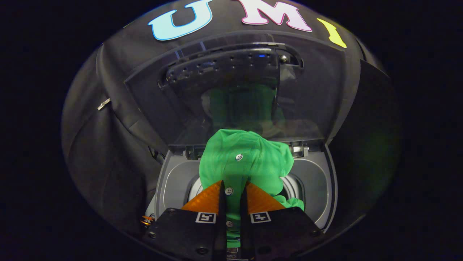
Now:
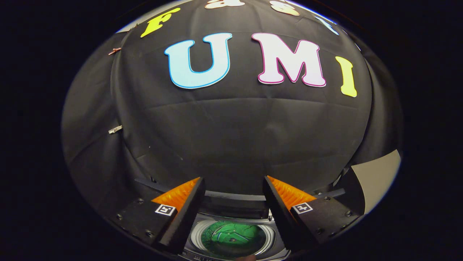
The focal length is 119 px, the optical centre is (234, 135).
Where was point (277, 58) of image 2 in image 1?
[258, 9]
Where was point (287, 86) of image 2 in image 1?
[273, 27]
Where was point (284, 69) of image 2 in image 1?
[266, 15]
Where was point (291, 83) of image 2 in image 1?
[276, 25]
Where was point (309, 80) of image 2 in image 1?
[294, 25]
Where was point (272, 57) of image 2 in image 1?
[253, 8]
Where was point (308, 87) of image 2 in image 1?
[295, 30]
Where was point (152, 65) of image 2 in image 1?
[136, 36]
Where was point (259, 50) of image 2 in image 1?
[239, 4]
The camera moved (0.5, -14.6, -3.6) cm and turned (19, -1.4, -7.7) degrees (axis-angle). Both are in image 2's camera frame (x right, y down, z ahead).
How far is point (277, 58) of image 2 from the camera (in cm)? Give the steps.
Same point in image 1: (258, 9)
Lens distortion: too large to triangulate
Depth by eye ≈ 37.8 cm
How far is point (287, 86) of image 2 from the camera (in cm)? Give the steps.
Same point in image 1: (273, 27)
Lens distortion: too large to triangulate
Depth by eye ≈ 43.7 cm
